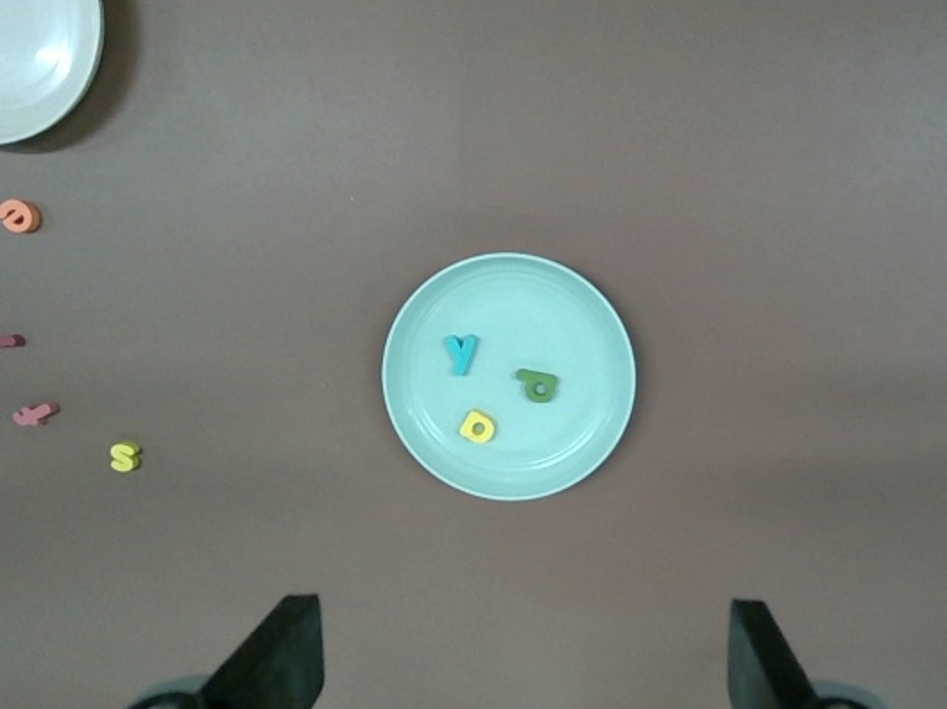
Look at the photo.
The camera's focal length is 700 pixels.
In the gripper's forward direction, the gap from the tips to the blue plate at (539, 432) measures 40.6 cm.
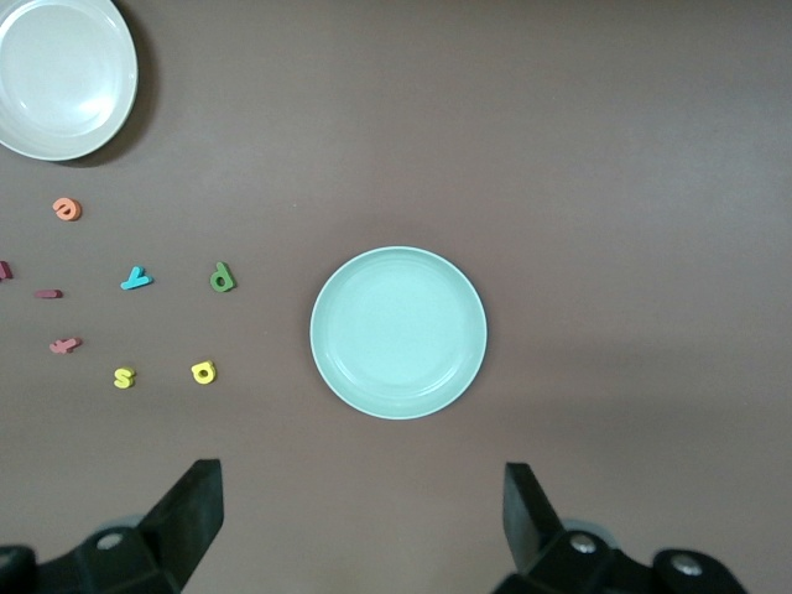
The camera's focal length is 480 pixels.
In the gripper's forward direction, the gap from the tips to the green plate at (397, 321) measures 39.4 cm.
